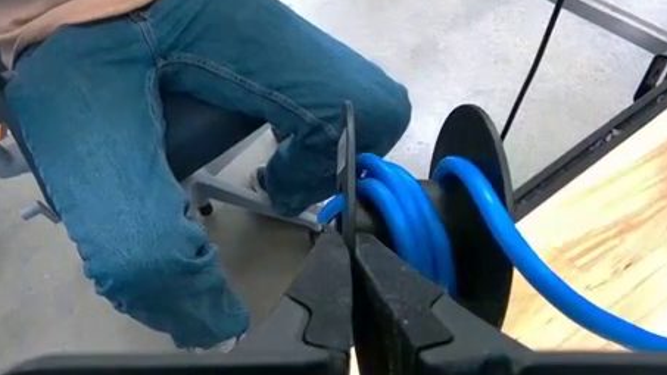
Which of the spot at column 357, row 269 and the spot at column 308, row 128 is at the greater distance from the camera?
the spot at column 308, row 128
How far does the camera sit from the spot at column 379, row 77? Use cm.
71.0 cm
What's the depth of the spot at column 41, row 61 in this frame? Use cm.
65.9 cm
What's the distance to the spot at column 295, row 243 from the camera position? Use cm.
119.7 cm
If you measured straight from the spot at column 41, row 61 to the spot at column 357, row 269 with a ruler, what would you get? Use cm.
74.1 cm
